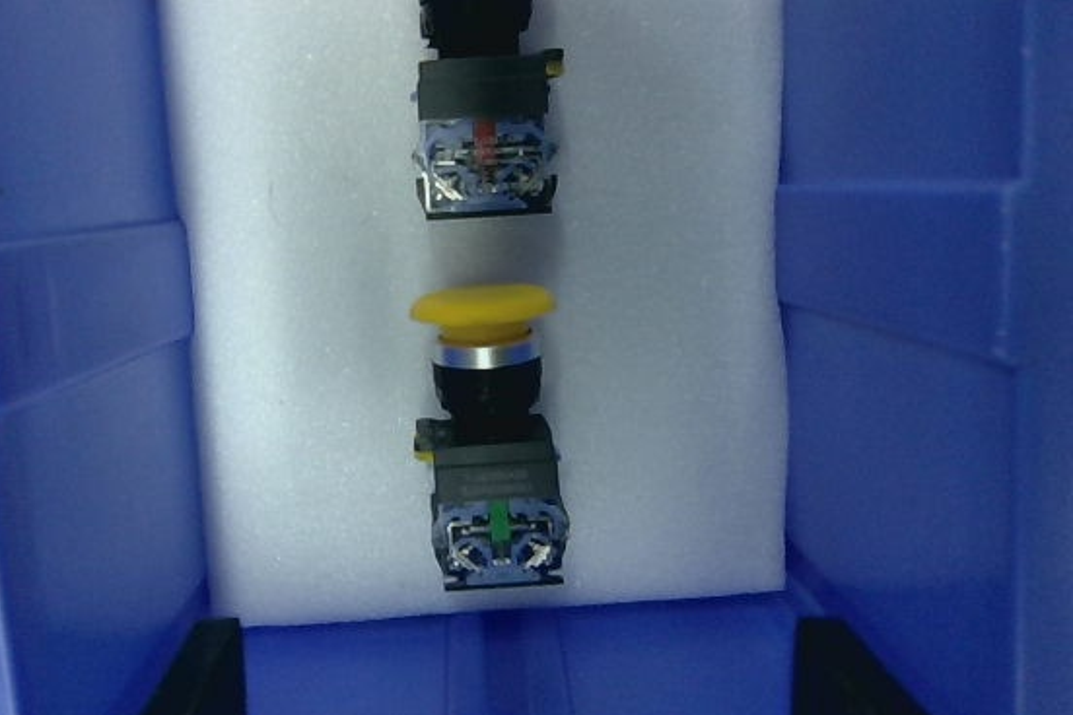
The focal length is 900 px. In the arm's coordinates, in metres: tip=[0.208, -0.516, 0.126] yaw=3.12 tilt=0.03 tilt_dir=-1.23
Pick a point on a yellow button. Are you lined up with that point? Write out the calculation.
Yellow button: pixel (484, 428)
Spot straight below the gripper: (509, 510)
Offset right in the image ≈ -0.005 m
Offset up in the image ≈ 0.021 m
Image right, in the arm's axes = (cos(yaw), sin(yaw)) = (cos(3.12), sin(3.12)) = (-1.000, 0.022)
Image up, in the arm's axes = (-sin(yaw), cos(yaw)) = (-0.022, -1.000)
Move = offset right * image right + offset up * image up = -0.005 * (-1.000, 0.022) + 0.021 * (-0.022, -1.000) = (0.005, -0.021) m
New position = tip + move = (0.208, -0.516) + (0.005, -0.021) = (0.213, -0.537) m
Length of the move = sqrt(0.005^2 + (-0.021)^2) = 0.022 m
Lined up (within 0.02 m)? 0.022 >= 0.02, so no
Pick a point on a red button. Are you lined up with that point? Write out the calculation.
Red button: pixel (479, 78)
Spot straight below the gripper: (509, 510)
Offset right in the image ≈ -0.005 m
Offset up in the image ≈ 0.110 m
Image right, in the arm's axes = (cos(yaw), sin(yaw)) = (cos(3.12), sin(3.12)) = (-1.000, 0.022)
Image up, in the arm's axes = (-sin(yaw), cos(yaw)) = (-0.022, -1.000)
Move = offset right * image right + offset up * image up = -0.005 * (-1.000, 0.022) + 0.110 * (-0.022, -1.000) = (0.003, -0.110) m
New position = tip + move = (0.208, -0.516) + (0.003, -0.110) = (0.211, -0.626) m
Length of the move = sqrt(0.003^2 + (-0.110)^2) = 0.110 m
Lined up (within 0.02 m)? 0.110 >= 0.02, so no
